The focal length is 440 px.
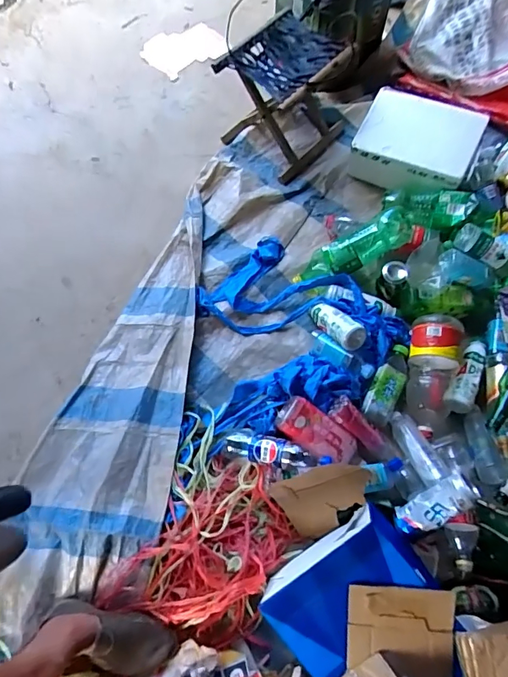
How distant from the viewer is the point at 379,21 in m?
1.560

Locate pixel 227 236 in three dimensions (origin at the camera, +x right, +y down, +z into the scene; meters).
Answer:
(-0.082, -0.320, 1.376)

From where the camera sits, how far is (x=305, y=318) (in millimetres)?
1210

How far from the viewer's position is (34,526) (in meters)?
1.016

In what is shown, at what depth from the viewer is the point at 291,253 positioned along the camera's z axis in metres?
1.336

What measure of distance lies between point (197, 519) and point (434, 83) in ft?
5.547

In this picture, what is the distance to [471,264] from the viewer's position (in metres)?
1.154

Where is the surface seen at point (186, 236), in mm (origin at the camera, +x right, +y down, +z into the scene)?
(-206, -314, 1349)

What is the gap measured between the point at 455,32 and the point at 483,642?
183.4cm

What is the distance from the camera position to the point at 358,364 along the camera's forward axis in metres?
1.103

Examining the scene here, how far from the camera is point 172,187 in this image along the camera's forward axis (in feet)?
4.906

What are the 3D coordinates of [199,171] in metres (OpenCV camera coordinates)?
(-0.178, -0.548, 1.447)

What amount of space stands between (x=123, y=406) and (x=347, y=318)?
59.6 cm

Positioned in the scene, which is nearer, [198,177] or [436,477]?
[436,477]

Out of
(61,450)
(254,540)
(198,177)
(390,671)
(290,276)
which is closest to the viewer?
(390,671)

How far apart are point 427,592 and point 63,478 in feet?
2.722

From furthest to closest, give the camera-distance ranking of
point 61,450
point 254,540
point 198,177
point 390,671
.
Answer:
1. point 198,177
2. point 61,450
3. point 254,540
4. point 390,671

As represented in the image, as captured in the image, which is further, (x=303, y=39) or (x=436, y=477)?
(x=303, y=39)

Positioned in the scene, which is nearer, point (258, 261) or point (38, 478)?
point (38, 478)

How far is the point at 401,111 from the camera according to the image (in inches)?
52.77

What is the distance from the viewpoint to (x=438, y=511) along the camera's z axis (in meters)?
0.877

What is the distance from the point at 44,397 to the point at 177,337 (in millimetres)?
387

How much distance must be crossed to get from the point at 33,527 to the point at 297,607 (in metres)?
0.618
